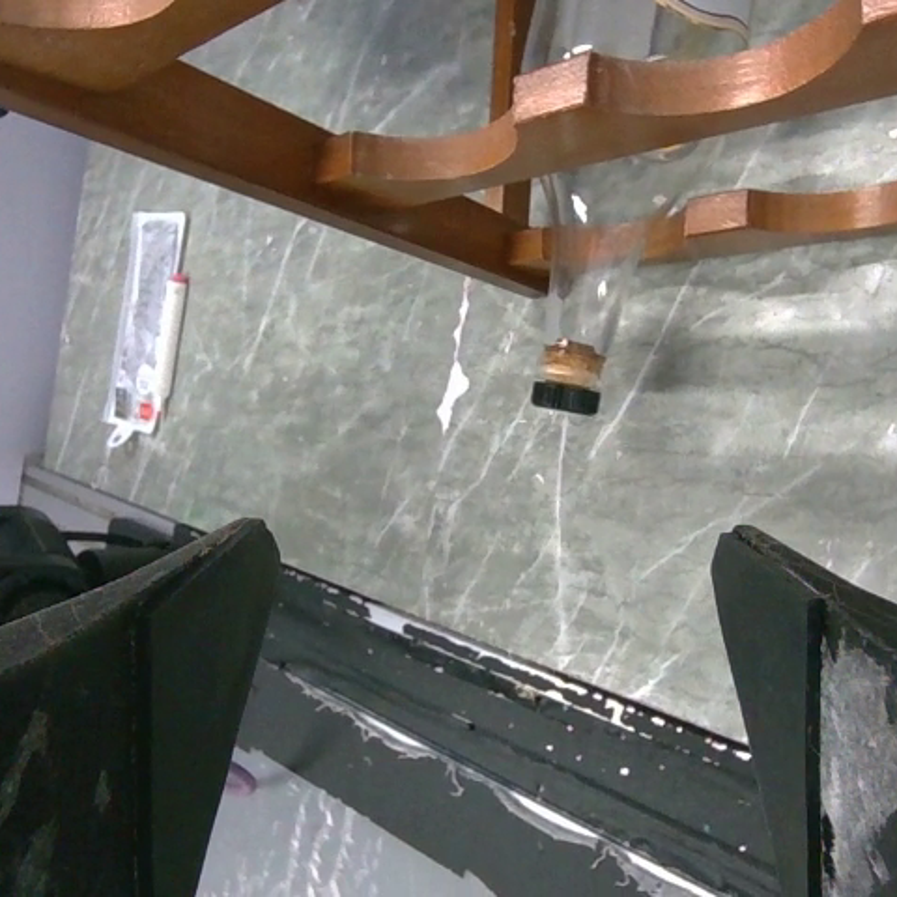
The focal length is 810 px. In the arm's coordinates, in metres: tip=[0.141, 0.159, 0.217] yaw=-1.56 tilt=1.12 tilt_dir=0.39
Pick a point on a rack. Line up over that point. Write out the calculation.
Rack: pixel (438, 165)
Going straight down, the gripper lands at: (840, 545)
Error right in the picture ~ -0.084 m
Error up in the picture ~ 0.127 m
Picture right, in the arm's axes = (cos(yaw), sin(yaw)) = (cos(-1.56), sin(-1.56)) = (0.011, -1.000)
Picture up, in the arm's axes = (-sin(yaw), cos(yaw)) = (1.000, 0.011)
Move = error right * picture right + error up * picture up = -0.084 * (0.011, -1.000) + 0.127 * (1.000, 0.011) = (0.126, 0.085) m
New position = tip + move = (0.141, 0.159) + (0.126, 0.085) = (0.267, 0.244) m
Distance to move = sqrt(0.126**2 + 0.085**2) = 0.152 m
Already lined up (within 0.02 m)? 0.152 >= 0.02, so no
